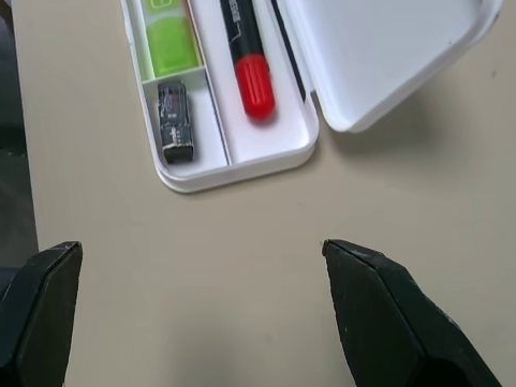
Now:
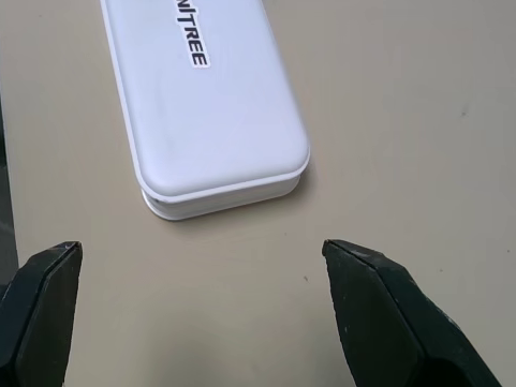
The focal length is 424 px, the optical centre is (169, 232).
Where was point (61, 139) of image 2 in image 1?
[81, 119]
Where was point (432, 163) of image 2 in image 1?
[460, 127]
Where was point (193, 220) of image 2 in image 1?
[210, 193]
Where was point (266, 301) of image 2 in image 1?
[283, 271]
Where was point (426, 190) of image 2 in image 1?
[452, 155]
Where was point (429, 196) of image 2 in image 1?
[456, 162]
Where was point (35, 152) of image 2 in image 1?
[57, 132]
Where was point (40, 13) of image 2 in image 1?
out of view
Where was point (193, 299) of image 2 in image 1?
[210, 270]
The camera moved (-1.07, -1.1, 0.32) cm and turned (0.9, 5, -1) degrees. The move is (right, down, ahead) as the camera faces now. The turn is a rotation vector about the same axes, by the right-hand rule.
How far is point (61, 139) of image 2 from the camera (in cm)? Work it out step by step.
Match in image 1: (81, 119)
Lens distortion: small
Corrected for the turn = (81, 119) rotated by (-0.9, -5, 1) degrees = (44, 122)
Shift in x = 44 - 61 = -17 px
Pixels from centre = 44 - 169 = -125 px
Depth = (focal length · move right - pixels from centre · move ahead) / shift = (424 · (-1.07) - (-125) · 0.32) / (-17) = (-453.68 - (-40)) / (-17) = -413.68 / (-17) = 24.3 cm
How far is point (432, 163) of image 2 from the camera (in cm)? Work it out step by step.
Match in image 1: (460, 127)
Lens distortion: small
Corrected for the turn = (460, 127) rotated by (-0.9, -5, 1) degrees = (409, 144)
Shift in x = 409 - 432 = -23 px
Pixels from centre = 409 - 169 = 240 px
Depth = (focal length · move right - pixels from centre · move ahead) / shift = (424 · (-1.07) - 240 · 0.32) / (-23) = (-453.68 - 76.8) / (-23) = -530.48 / (-23) = 23.1 cm
